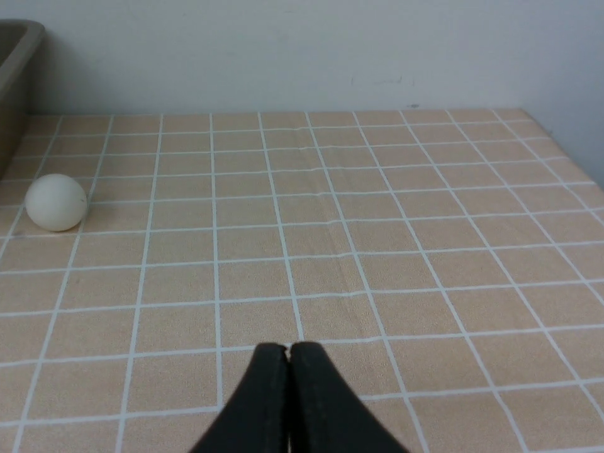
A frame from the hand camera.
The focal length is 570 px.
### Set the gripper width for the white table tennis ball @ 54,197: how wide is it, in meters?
0.040 m.

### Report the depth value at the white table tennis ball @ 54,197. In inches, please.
15.4 in.

